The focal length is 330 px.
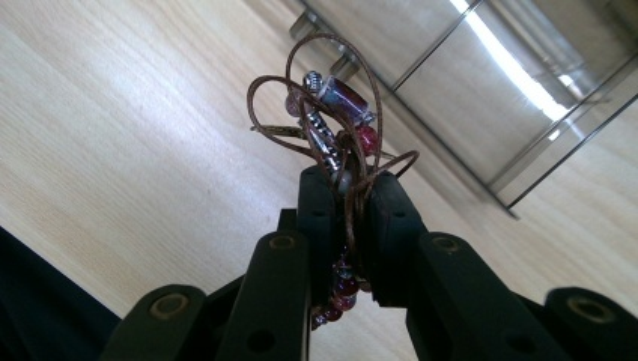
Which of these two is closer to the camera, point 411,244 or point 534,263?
point 411,244

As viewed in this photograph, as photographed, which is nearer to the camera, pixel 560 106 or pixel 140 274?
pixel 560 106

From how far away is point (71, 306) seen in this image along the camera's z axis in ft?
0.623

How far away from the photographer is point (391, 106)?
16.6 centimetres

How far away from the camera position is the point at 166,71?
166mm

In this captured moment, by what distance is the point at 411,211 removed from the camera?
7.9 centimetres

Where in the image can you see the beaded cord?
(342,119)

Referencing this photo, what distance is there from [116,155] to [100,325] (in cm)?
10.3

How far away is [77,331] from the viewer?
7.57 inches

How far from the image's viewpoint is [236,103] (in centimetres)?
16.8

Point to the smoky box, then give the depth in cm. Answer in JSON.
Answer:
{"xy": [482, 83], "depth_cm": 16.3}

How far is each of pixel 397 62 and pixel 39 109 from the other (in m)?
0.188

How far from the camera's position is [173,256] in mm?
183

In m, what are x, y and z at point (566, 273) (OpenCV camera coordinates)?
(0.138, 0.052, 0.180)

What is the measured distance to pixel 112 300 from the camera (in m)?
0.188

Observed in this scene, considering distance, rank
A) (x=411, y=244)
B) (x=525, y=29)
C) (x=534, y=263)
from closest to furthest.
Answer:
(x=411, y=244) < (x=525, y=29) < (x=534, y=263)

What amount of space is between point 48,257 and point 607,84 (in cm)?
31.2

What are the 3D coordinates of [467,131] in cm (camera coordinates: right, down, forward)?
(7.6, -2.5, 16.8)

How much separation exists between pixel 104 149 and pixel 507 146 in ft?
0.696
